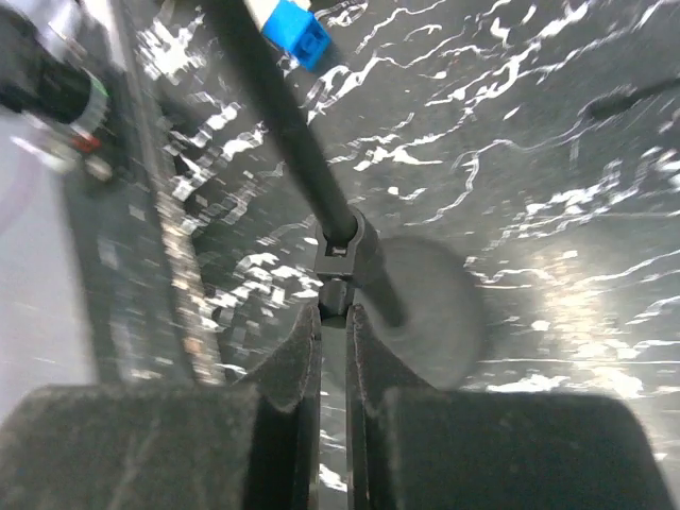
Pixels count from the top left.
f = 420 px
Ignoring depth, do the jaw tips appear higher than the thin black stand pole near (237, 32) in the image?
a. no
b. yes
a. no
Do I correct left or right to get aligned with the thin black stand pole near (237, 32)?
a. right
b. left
b. left
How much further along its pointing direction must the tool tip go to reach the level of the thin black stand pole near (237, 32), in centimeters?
1.1 cm.
